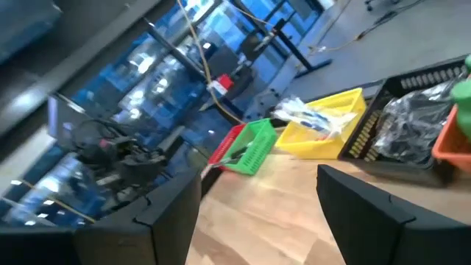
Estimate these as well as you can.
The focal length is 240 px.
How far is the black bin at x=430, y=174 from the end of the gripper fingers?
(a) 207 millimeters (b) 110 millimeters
a

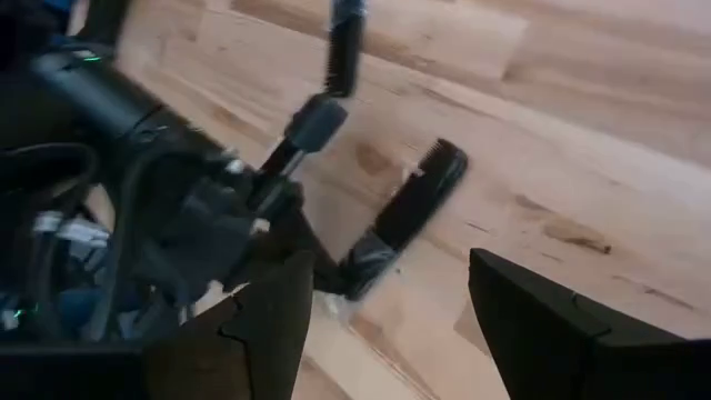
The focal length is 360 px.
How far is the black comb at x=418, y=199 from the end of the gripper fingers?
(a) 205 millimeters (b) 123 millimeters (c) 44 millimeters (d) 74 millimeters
b

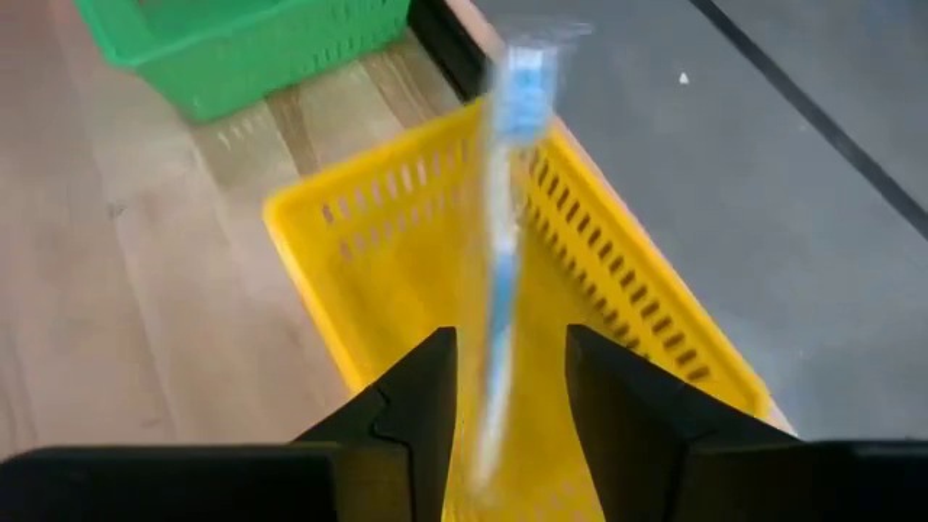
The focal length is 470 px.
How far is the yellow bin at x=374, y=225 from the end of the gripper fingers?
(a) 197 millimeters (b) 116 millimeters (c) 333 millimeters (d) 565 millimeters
b

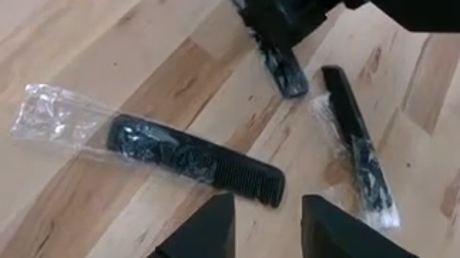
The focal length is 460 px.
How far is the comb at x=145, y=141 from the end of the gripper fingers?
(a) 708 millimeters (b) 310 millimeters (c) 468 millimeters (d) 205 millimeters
d

